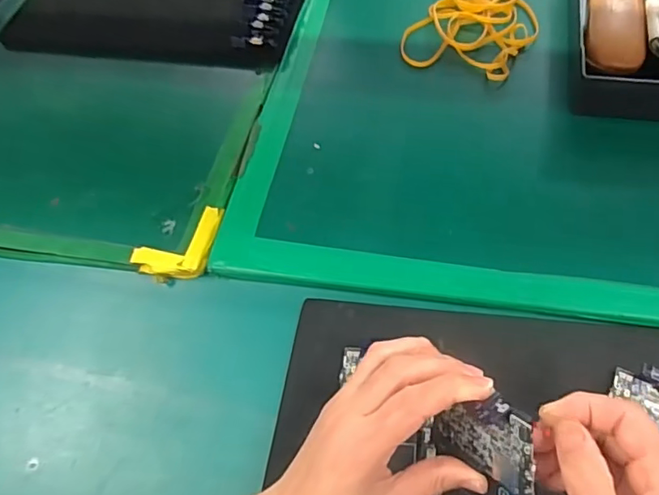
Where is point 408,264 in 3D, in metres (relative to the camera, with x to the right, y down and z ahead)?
(0.070, 0.014, 0.441)

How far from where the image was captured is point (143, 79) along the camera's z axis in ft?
1.954

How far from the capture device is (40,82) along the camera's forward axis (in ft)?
1.977

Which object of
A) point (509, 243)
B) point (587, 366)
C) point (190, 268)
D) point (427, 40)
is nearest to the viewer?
point (587, 366)

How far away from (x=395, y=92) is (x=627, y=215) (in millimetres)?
253

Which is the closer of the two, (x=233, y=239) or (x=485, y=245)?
(x=485, y=245)

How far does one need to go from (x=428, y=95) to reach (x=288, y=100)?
0.145m

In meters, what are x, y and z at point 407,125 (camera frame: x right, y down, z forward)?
(0.078, -0.122, 0.494)

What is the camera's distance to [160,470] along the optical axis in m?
0.426

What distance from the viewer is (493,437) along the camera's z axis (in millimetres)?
280

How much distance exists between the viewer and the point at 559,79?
0.482 meters

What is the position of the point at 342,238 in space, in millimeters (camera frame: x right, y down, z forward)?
(14, -9, 457)

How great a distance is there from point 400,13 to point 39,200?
0.412 m

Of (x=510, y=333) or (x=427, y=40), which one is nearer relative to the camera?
(x=510, y=333)

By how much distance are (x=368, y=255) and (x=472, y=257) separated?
0.089 metres

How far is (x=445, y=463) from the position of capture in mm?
289

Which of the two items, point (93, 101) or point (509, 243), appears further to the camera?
point (93, 101)

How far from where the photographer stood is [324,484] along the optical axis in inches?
10.99

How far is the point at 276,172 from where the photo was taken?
0.499 m

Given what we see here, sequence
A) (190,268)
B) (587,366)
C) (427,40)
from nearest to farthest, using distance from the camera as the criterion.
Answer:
1. (587,366)
2. (190,268)
3. (427,40)

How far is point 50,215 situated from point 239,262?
190 mm

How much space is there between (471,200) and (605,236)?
0.119m

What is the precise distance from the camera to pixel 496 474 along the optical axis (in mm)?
283
